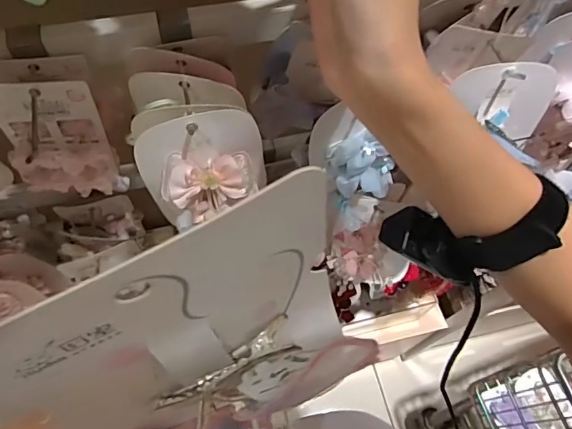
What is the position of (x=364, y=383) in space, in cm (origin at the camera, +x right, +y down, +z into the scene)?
(24.4, 52.1, 146.4)

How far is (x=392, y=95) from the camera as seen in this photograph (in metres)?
0.222

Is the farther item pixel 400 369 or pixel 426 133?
pixel 400 369

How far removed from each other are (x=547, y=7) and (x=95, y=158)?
34.5cm

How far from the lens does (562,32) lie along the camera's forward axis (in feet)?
1.255

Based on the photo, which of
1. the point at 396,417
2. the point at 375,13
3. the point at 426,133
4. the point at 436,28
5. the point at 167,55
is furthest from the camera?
the point at 396,417

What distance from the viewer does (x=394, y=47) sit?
21.0 centimetres

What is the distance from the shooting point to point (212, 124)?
0.294 m

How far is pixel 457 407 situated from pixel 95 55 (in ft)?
4.151

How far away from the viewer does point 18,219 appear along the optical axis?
467mm

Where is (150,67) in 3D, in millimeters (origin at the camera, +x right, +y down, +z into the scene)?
(-100, -108, 328)

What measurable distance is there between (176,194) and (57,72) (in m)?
0.121

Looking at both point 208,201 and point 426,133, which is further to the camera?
point 208,201

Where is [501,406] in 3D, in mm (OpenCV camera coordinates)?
(415, 370, 919)

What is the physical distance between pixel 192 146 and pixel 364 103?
0.408ft

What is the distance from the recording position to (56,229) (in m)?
0.481

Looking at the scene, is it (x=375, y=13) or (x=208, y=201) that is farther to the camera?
(x=208, y=201)

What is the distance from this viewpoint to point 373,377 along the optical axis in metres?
1.482

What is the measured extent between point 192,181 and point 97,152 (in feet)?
0.284

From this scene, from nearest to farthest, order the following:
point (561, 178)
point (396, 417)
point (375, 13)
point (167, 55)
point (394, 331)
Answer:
point (375, 13) < point (167, 55) < point (561, 178) < point (394, 331) < point (396, 417)

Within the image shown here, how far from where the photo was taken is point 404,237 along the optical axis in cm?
30.5

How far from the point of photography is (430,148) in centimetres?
23.9
